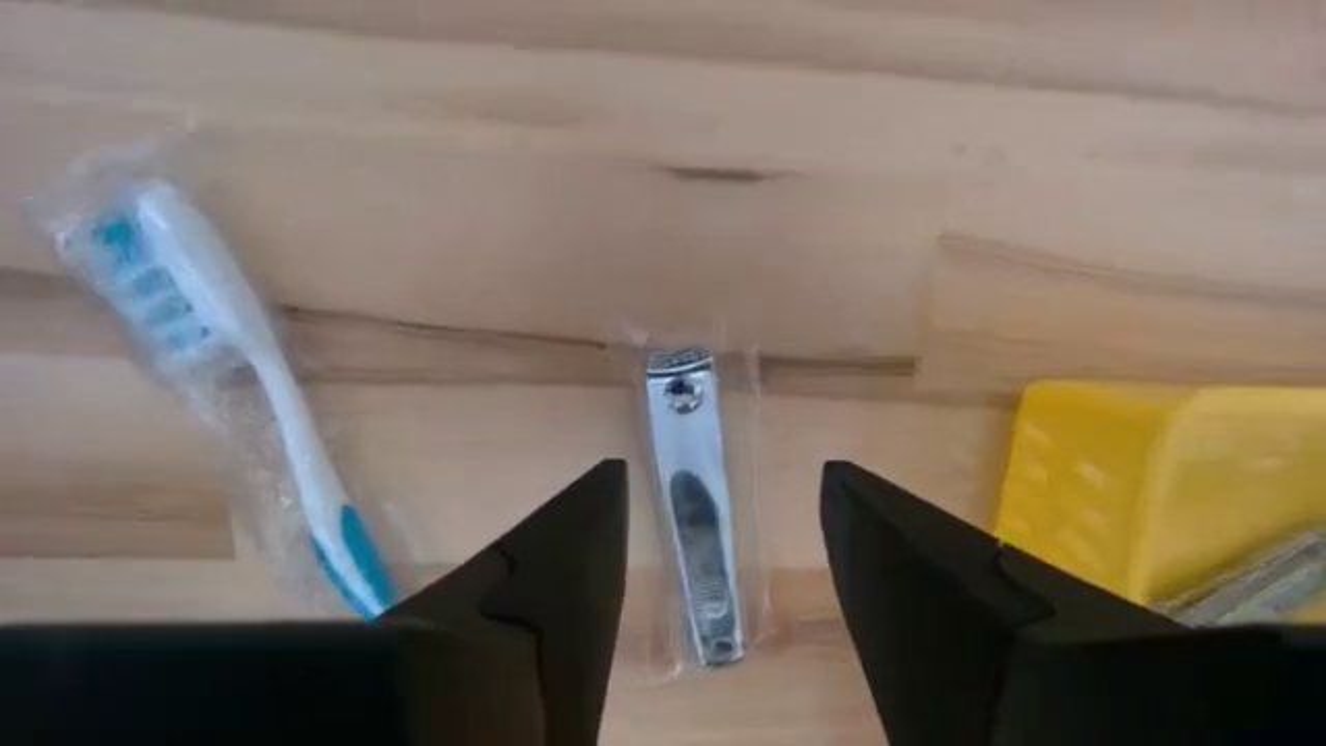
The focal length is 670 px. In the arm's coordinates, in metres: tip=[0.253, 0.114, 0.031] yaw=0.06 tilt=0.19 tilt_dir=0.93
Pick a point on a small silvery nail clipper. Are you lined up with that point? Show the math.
Small silvery nail clipper: pixel (688, 504)
Going straight down, the gripper lands at: (699, 441)
Error right in the picture ~ -0.001 m
Error up in the picture ~ -0.015 m
Picture right, in the arm's axes = (cos(yaw), sin(yaw)) = (cos(0.06), sin(0.06)) = (0.998, 0.060)
Picture up, in the arm's axes = (-sin(yaw), cos(yaw)) = (-0.060, 0.998)
Move = error right * picture right + error up * picture up = -0.001 * (0.998, 0.060) + (-0.015) * (-0.060, 0.998) = (0.000, -0.015) m
Goal = tip + move = (0.253, 0.114) + (0.000, -0.015) = (0.253, 0.099) m
Length of the move = sqrt(0.000**2 + (-0.015)**2) = 0.015 m
Lined up (within 0.02 m)? 0.015 < 0.02, so yes
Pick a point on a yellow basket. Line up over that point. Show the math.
Yellow basket: pixel (1150, 498)
Going straight down, the gripper lands at: (699, 441)
Error right in the picture ~ 0.061 m
Error up in the picture ~ 0.003 m
Picture right, in the arm's axes = (cos(yaw), sin(yaw)) = (cos(0.06), sin(0.06)) = (0.998, 0.060)
Picture up, in the arm's axes = (-sin(yaw), cos(yaw)) = (-0.060, 0.998)
Move = error right * picture right + error up * picture up = 0.061 * (0.998, 0.060) + 0.003 * (-0.060, 0.998) = (0.061, 0.007) m
Goal = tip + move = (0.253, 0.114) + (0.061, 0.007) = (0.314, 0.121) m
Length of the move = sqrt(0.061**2 + 0.007**2) = 0.061 m
Lined up already (within 0.02 m)? 0.061 >= 0.02, so no
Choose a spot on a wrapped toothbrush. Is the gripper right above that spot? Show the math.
Wrapped toothbrush: pixel (245, 394)
Going straight down, the gripper lands at: (699, 441)
Error right in the picture ~ -0.094 m
Error up in the picture ~ 0.011 m
Picture right, in the arm's axes = (cos(yaw), sin(yaw)) = (cos(0.06), sin(0.06)) = (0.998, 0.060)
Picture up, in the arm's axes = (-sin(yaw), cos(yaw)) = (-0.060, 0.998)
Move = error right * picture right + error up * picture up = -0.094 * (0.998, 0.060) + 0.011 * (-0.060, 0.998) = (-0.094, 0.005) m
Goal = tip + move = (0.253, 0.114) + (-0.094, 0.005) = (0.159, 0.119) m
Length of the move = sqrt((-0.094)**2 + 0.005**2) = 0.094 m
Lined up (within 0.02 m)? 0.094 >= 0.02, so no
